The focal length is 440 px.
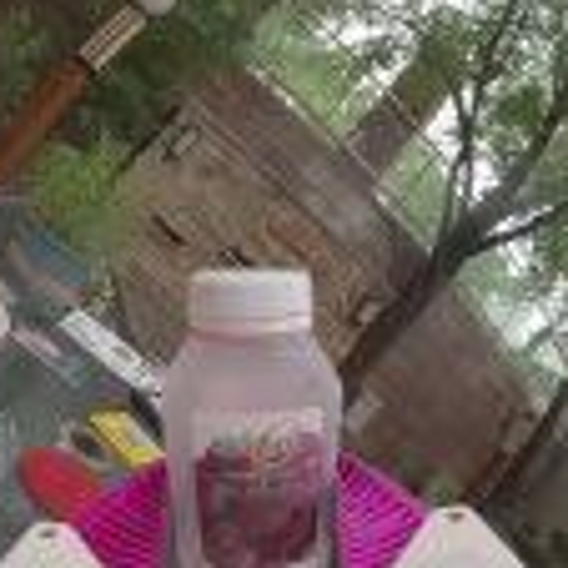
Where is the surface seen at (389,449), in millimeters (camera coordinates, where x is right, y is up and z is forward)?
(1078, -1649, 4097)

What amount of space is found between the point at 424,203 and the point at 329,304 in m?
1.328

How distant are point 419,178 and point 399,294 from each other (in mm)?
1105

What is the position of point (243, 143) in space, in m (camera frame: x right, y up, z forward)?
(-0.310, 1.129, 3.390)

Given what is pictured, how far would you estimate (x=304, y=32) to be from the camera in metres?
3.307

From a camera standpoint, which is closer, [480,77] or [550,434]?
[480,77]

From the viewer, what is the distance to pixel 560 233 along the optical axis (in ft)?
13.456

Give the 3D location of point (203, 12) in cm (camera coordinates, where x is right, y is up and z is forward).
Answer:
(-54.4, 196.6, 269.9)

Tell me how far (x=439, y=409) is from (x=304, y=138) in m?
2.963

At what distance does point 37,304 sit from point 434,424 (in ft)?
14.340

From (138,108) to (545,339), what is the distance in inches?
186.84

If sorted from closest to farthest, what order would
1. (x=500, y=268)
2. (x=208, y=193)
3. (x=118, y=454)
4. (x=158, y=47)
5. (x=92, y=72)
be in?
(x=118, y=454), (x=92, y=72), (x=158, y=47), (x=208, y=193), (x=500, y=268)

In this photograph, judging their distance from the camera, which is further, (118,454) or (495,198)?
(495,198)

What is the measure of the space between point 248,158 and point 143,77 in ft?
3.536

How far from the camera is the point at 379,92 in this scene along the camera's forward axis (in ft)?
11.960

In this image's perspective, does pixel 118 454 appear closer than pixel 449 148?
Yes

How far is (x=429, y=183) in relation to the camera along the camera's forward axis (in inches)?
155.75

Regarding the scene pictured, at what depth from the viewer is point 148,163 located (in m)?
3.156

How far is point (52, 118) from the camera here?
2187 mm

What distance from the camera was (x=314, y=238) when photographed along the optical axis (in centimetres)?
373.0

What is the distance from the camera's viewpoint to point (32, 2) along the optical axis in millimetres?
2213

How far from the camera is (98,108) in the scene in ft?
8.554

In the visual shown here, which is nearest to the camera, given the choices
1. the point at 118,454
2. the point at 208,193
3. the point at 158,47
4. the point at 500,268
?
the point at 118,454
